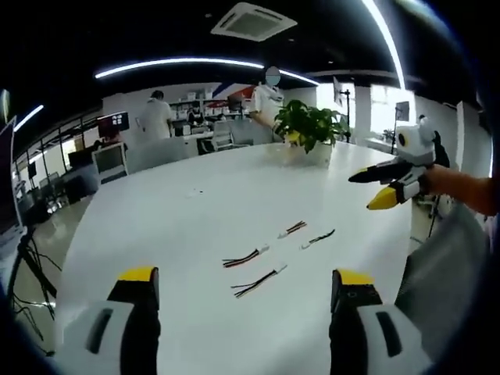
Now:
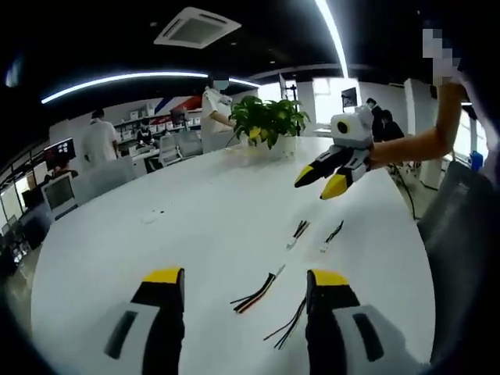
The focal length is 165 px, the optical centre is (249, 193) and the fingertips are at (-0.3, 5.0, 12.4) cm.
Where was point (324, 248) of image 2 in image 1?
[306, 245]
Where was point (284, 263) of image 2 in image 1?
[269, 245]
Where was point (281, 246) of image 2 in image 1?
[274, 233]
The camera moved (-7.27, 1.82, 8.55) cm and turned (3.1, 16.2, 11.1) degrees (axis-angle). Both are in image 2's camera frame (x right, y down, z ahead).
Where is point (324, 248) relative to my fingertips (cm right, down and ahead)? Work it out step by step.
In image 1: (306, 245)
Lens distortion: large, but it has little effect on this depth
Without the rotation = (306, 245) rotated by (-3.1, -16.2, -11.1) degrees = (267, 244)
Parallax in x = 267 - 324 = -57 px
Pixels from centre = 267 - 249 = 18 px
Depth = (focal length · move right - pixels from centre · move ahead) / parallax = (165 · (-7.27) - 18 · 8.55) / (-57) = (-1199.55 - 153.9) / (-57) = -1353.45 / (-57) = 23.7 cm
Right of the camera ≈ 12.2 cm
Down from the camera ≈ 8.8 cm
From the fingertips = (right, down, depth) - fingertips = (12.2, 8.8, 23.7) - (-0.3, 5.0, 12.4) = (12.5, 3.8, 11.3) cm
Between the fingers? no
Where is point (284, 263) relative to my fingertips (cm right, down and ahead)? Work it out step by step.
In image 1: (269, 245)
Lens distortion: small
Without the rotation = (269, 245) rotated by (-3.1, -16.2, -11.1) degrees = (233, 254)
Parallax in x = 233 - 284 = -51 px
Pixels from centre = 233 - 249 = -16 px
Depth = (focal length · move right - pixels from centre · move ahead) / parallax = (165 · (-7.27) - (-16) · 8.55) / (-51) = (-1199.55 - (-136.8)) / (-51) = -1062.75 / (-51) = 20.8 cm
Right of the camera ≈ 4.8 cm
Down from the camera ≈ 9.5 cm
From the fingertips = (right, down, depth) - fingertips = (4.8, 9.5, 20.8) - (-0.3, 5.0, 12.4) = (5.1, 4.5, 8.4) cm
Between the fingers? no
